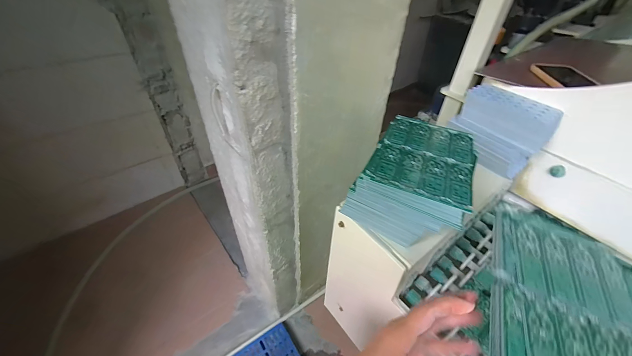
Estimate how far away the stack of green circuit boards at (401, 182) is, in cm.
40.9
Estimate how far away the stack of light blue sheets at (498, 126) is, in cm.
53.8
